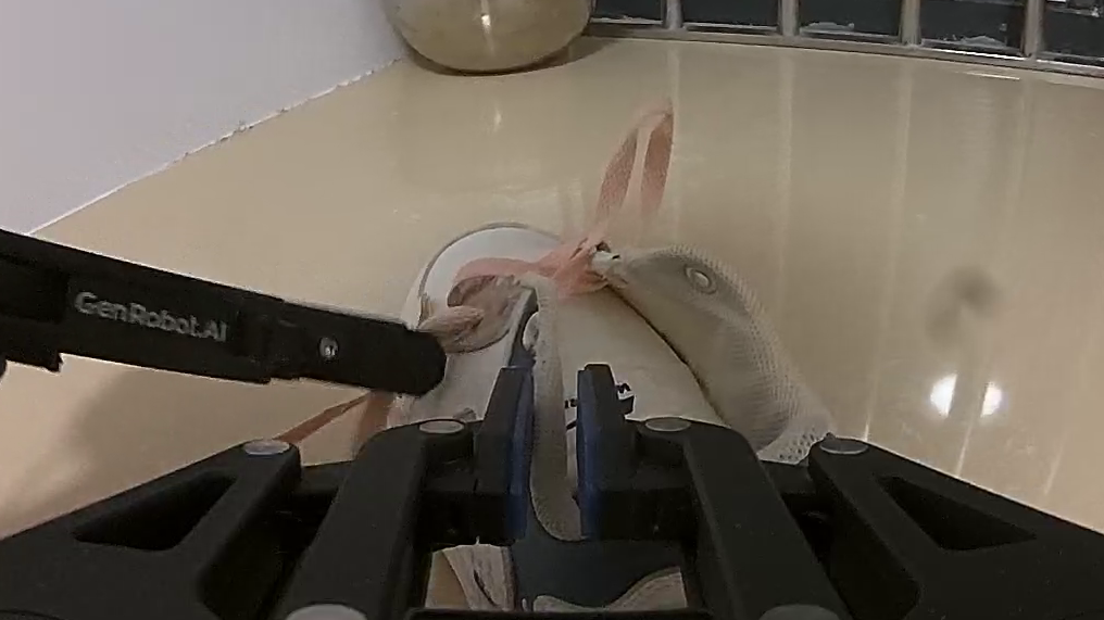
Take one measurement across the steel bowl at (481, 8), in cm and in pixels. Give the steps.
True size ≈ 19.6 cm
Edges: (387, 15), (594, 5)
Size in pixels = √((594 - 387)² + (15 - 5)²) = 207 px
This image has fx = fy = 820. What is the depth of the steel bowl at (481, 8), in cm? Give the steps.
Depth = focal length · true size / size in pixels = 820 · 19.6 / 207 = 77.6 cm
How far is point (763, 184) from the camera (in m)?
0.49
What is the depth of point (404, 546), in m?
0.07
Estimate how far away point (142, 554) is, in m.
0.06
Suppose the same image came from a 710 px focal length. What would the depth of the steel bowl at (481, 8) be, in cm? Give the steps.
Depth = focal length · true size / size in pixels = 710 · 19.6 / 207 = 67.2 cm
